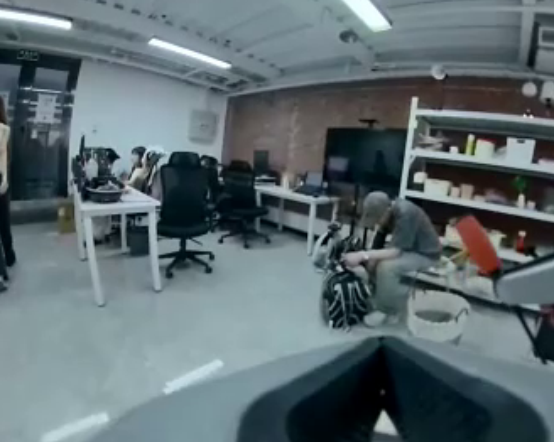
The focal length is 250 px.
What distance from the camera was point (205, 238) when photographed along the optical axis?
142.48 inches

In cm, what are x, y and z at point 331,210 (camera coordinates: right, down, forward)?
(75.7, -15.5, 354.3)

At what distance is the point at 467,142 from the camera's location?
2.101 m

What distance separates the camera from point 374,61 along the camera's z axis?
9.425 feet

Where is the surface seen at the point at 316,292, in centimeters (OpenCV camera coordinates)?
(33.9, 65.8, 228.9)

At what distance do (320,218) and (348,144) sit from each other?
121.1 cm

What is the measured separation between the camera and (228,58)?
366.3cm

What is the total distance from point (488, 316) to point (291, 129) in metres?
3.767

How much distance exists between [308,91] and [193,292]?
3.273 meters

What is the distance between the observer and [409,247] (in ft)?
5.299

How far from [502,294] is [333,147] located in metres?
3.149

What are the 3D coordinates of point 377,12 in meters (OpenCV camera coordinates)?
(0.663, -1.675, 1.566)

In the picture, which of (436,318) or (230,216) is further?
(230,216)

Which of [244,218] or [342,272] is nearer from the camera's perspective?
[342,272]

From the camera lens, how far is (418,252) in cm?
162.6

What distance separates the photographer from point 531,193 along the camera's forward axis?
1.652 m

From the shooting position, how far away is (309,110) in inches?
149.19

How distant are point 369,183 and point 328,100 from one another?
1.577 m

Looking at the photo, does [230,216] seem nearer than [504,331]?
No

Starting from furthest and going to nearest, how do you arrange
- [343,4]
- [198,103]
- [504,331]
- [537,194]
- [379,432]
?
[198,103]
[343,4]
[537,194]
[504,331]
[379,432]

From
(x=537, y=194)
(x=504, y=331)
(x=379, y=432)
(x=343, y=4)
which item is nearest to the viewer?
(x=379, y=432)

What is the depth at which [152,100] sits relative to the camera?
441.6cm

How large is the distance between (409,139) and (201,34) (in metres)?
3.190
